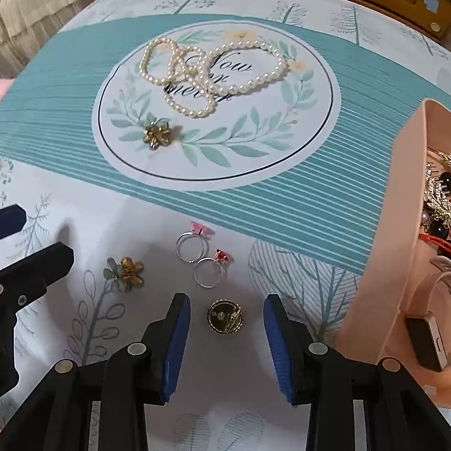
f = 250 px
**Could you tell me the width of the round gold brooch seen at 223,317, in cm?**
roughly 2.0 cm

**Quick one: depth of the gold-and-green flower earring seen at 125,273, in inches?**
5.6 in from the camera.

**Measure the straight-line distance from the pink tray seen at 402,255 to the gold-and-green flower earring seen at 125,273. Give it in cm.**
15.0 cm or so.

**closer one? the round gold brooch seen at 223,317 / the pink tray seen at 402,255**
The pink tray is nearer the lens.

